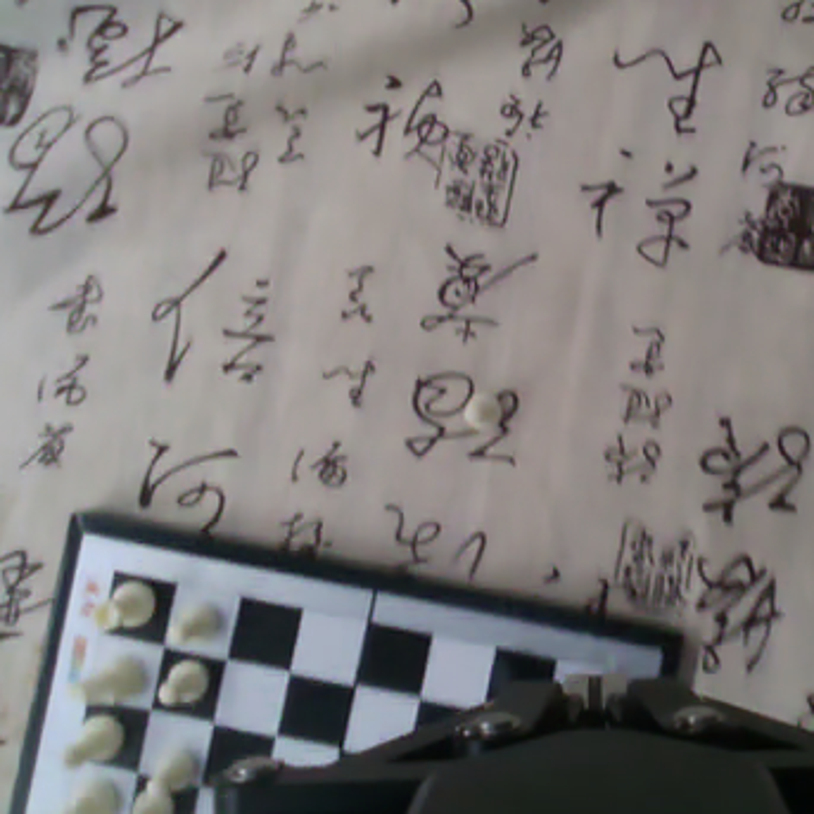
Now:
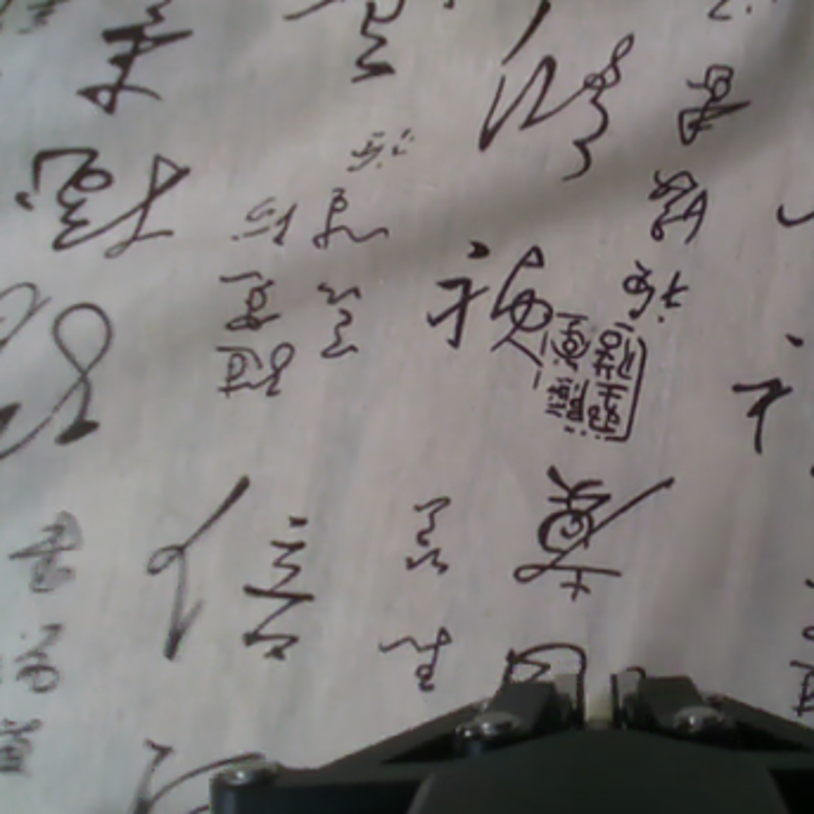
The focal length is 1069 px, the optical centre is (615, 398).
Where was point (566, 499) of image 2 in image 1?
[458, 268]
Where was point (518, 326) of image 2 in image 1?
[423, 141]
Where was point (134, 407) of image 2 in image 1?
[143, 195]
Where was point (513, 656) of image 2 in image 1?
[420, 382]
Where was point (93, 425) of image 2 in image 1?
[113, 209]
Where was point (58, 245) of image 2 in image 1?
[87, 79]
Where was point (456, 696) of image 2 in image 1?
[378, 409]
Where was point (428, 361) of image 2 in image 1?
[357, 166]
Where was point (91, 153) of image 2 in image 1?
[112, 9]
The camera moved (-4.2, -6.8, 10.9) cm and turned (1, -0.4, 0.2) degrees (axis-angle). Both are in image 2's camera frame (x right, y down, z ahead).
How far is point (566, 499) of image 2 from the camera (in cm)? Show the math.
In image 1: (458, 268)
Lens distortion: small
With the camera's turn undone = (458, 268) rotated by (-1, 0.4, -0.2) degrees = (465, 288)
Disparity in y = 288 - 499 = -211 px
Pixels from centre = 288 - 398 = -110 px
Depth = (focal length * move down - pixels from centre * move ahead) / disparity = (1069 * (-6.8) - (-110) * 10.9) / (-211) = (-7269.2 - (-1199)) / (-211) = -6070.2 / (-211) = 28.8 cm
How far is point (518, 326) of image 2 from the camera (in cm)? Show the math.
In image 1: (423, 141)
Lens distortion: small
With the camera's turn undone = (423, 141) rotated by (-1, 0.4, -0.2) degrees = (431, 162)
Disparity in y = 162 - 326 = -164 px
Pixels from centre = 162 - 398 = -236 px
Depth = (focal length * move down - pixels from centre * move ahead) / disparity = (1069 * (-6.8) - (-236) * 10.9) / (-164) = (-7269.2 - (-2572.4)) / (-164) = -4696.8 / (-164) = 28.6 cm
